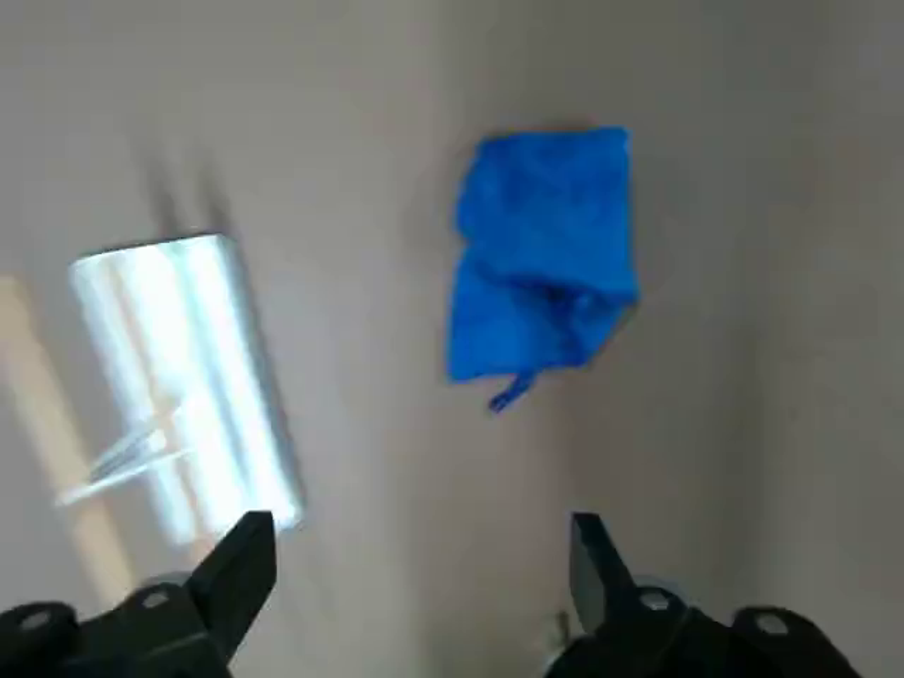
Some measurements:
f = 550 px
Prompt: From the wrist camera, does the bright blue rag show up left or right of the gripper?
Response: right

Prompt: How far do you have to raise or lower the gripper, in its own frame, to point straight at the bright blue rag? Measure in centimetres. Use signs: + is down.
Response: -6.7

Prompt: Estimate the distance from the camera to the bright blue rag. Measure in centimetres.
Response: 38.8

